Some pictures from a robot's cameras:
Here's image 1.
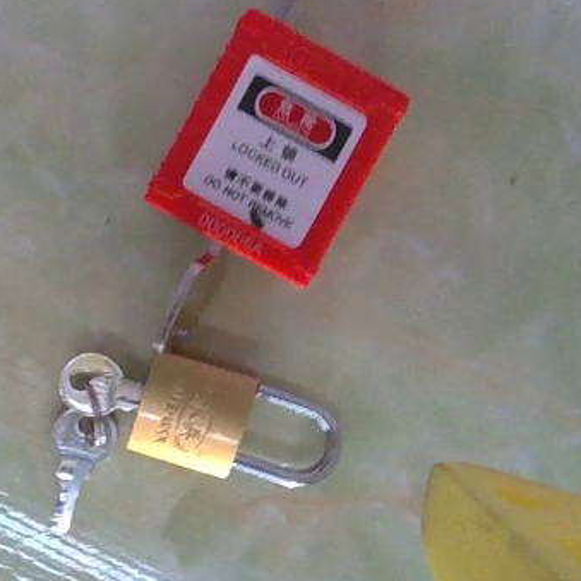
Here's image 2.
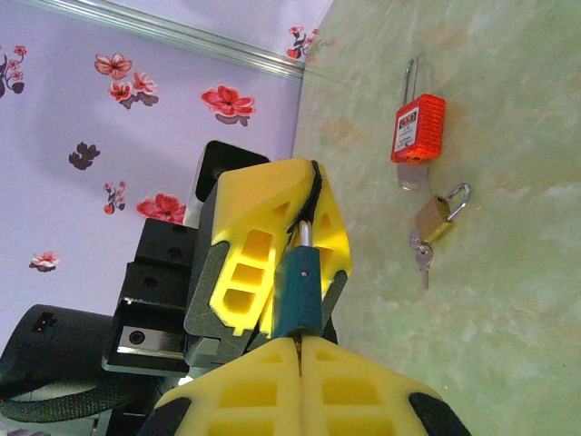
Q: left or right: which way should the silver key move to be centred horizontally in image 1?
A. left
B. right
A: B. right
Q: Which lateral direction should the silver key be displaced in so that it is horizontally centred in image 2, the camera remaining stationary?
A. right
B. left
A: B. left
